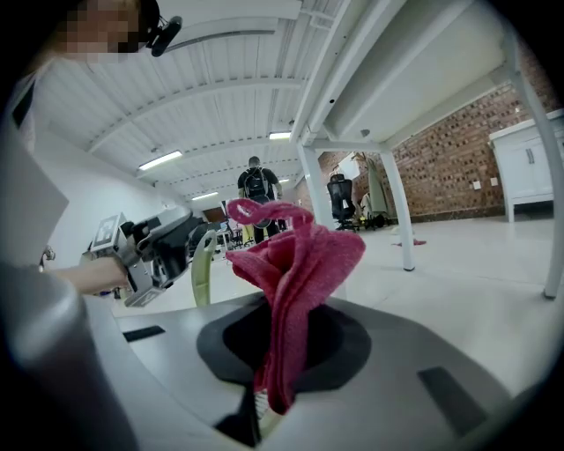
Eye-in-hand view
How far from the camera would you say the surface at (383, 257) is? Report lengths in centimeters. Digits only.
87.2
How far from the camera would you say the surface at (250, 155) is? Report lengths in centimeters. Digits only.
396.7
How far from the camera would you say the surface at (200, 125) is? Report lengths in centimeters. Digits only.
217.8
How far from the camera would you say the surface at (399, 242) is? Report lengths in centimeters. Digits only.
107.1
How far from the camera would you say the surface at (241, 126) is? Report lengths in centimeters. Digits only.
260.9
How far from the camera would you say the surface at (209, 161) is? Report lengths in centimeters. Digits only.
359.7
